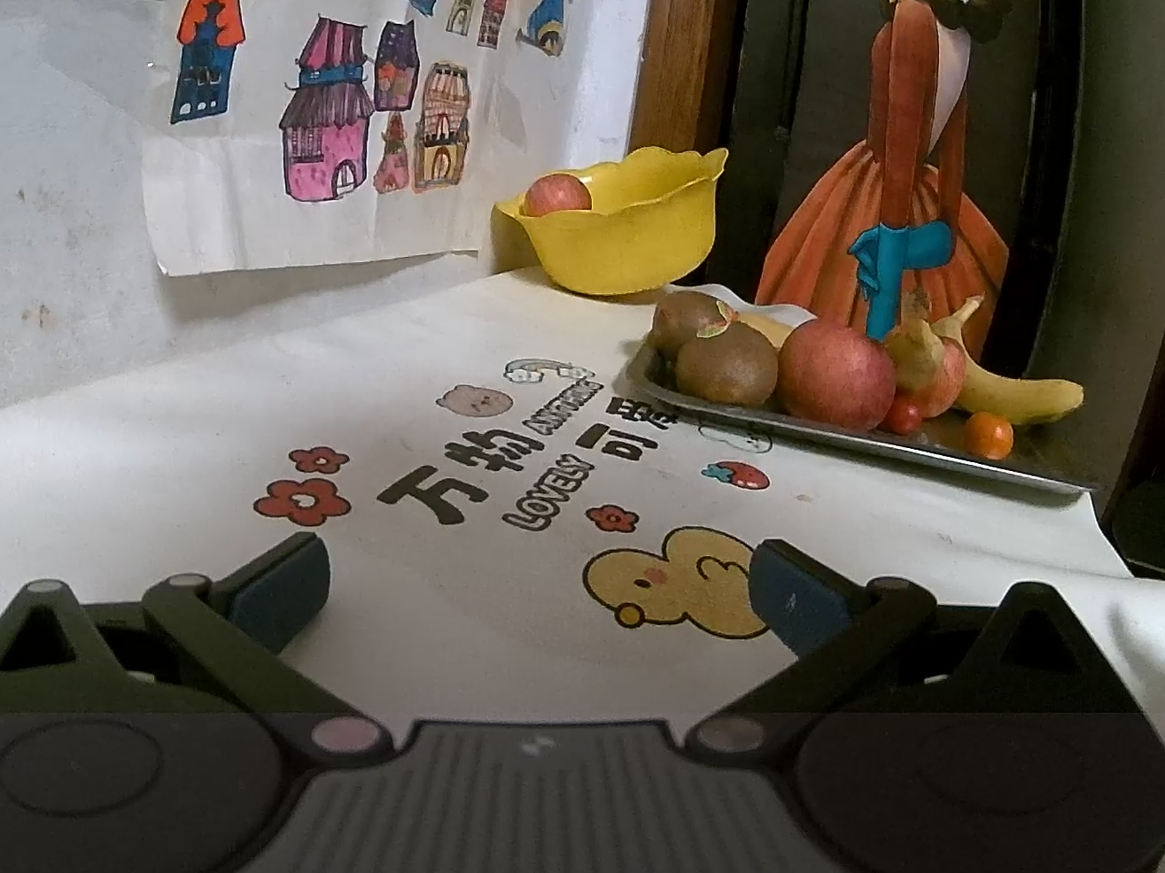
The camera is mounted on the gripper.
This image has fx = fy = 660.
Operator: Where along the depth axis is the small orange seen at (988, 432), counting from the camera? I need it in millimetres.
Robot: About 318 mm.
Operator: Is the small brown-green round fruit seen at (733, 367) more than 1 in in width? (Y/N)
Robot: Y.
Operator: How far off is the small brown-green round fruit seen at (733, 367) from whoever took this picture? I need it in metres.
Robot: About 0.329 m.
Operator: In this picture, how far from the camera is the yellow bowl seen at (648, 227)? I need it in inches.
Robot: About 20.8 in.
